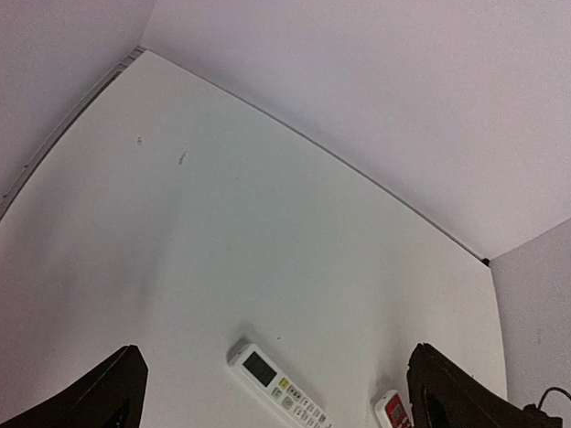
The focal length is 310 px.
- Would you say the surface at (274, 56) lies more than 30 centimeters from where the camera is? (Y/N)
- Y
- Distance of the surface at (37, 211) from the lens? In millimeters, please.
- Roughly 256 millimeters.
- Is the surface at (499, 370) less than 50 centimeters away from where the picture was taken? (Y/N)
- N
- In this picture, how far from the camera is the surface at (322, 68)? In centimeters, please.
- 47.2 centimeters, roughly.
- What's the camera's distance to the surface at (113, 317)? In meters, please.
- The surface at (113, 317) sits about 0.261 meters away.
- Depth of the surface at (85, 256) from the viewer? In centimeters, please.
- About 27.1 centimeters.
